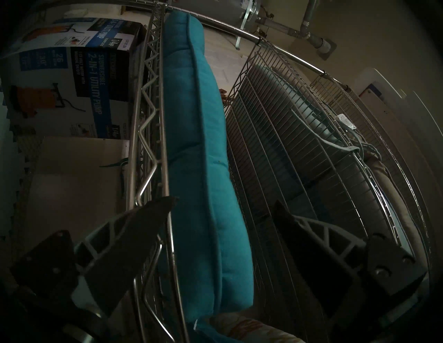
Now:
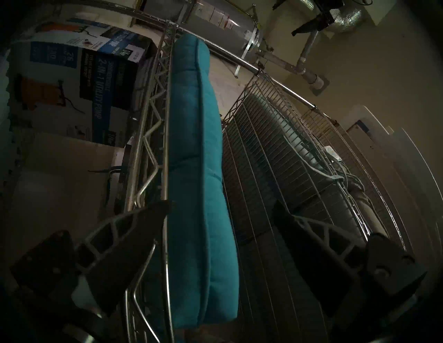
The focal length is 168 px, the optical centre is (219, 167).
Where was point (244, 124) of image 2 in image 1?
[250, 99]
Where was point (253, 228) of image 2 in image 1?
[268, 205]
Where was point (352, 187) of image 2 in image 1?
[368, 156]
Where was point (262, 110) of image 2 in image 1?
[268, 82]
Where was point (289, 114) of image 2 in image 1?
[297, 83]
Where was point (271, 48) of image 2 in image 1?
[271, 14]
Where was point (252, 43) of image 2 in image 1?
[250, 11]
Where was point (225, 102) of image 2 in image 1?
[228, 77]
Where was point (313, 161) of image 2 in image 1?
[326, 132]
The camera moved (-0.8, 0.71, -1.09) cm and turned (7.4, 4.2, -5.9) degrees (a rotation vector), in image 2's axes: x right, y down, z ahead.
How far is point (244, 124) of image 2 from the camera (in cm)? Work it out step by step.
Match in image 1: (250, 99)
Lens distortion: small
Without the rotation = (250, 99) rotated by (-7.4, -4.2, 5.9) degrees = (242, 126)
Shift in x = 242 - 244 = -2 px, too small to triangulate
Estimated depth ≈ 67.5 cm
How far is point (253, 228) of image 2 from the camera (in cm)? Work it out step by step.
Match in image 1: (268, 205)
Lens distortion: small
Without the rotation = (268, 205) rotated by (-7.4, -4.2, 5.9) degrees = (251, 232)
Shift in y = 232 - 228 = 4 px, too small to triangulate
Estimated depth ≈ 52.7 cm
